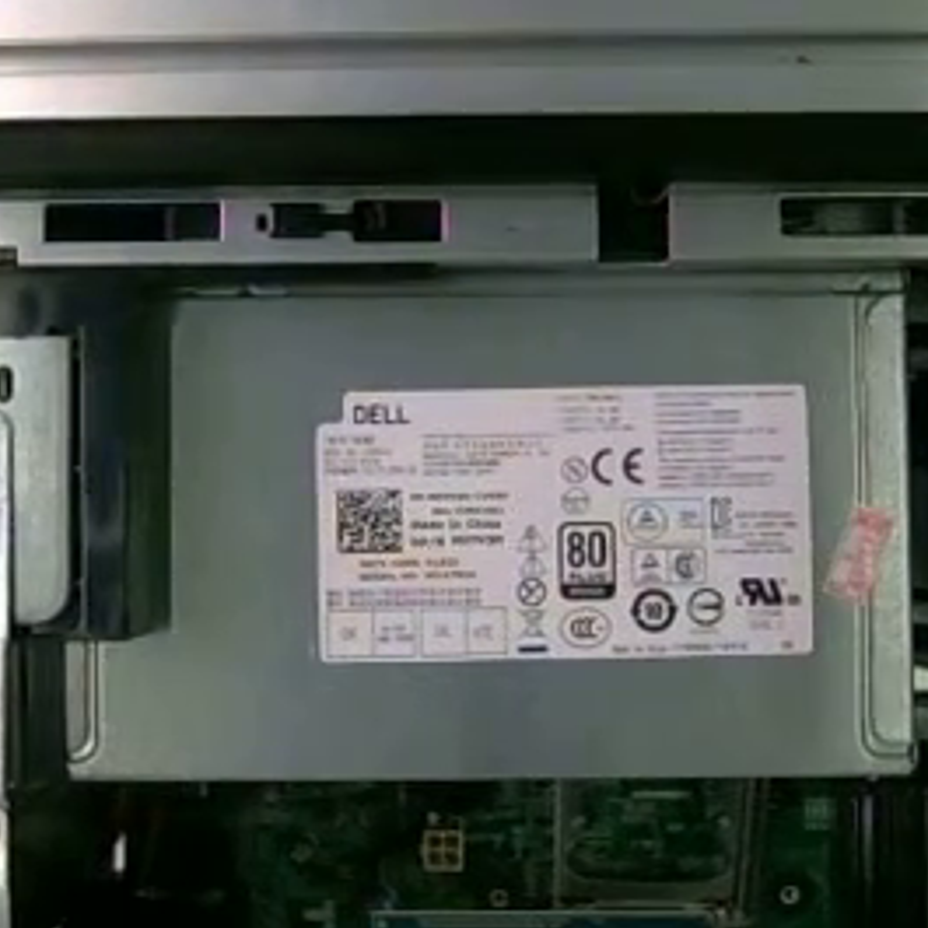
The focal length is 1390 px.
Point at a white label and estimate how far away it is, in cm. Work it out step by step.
Location: (586, 523)
Edges: (320, 530), (811, 518)
Size in pixels = sqrt((811 - 320)^2 + (530 - 518)^2) = 491 px
Real size: about 7.7 cm
Distance from the camera = focal length * real size / size in pixels = 1390 * 7.7 / 491 = 21.8 cm
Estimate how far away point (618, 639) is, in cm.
21.8
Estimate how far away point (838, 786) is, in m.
0.357
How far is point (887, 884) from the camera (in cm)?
35.3
